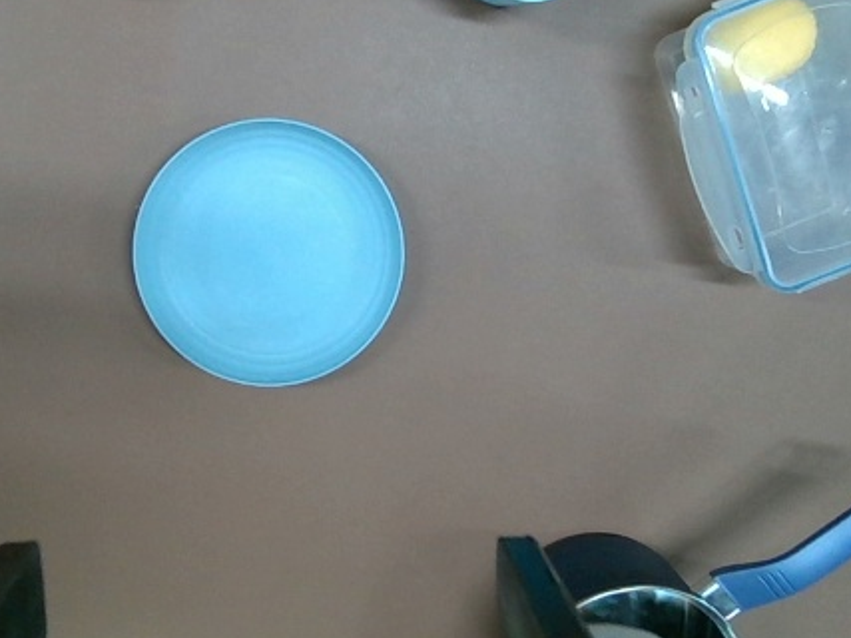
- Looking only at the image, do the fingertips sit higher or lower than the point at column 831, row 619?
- higher
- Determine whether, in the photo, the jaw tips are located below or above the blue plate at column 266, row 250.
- below
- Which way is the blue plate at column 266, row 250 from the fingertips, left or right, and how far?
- left: 0.029 m
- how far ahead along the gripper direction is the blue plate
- about 0.428 m
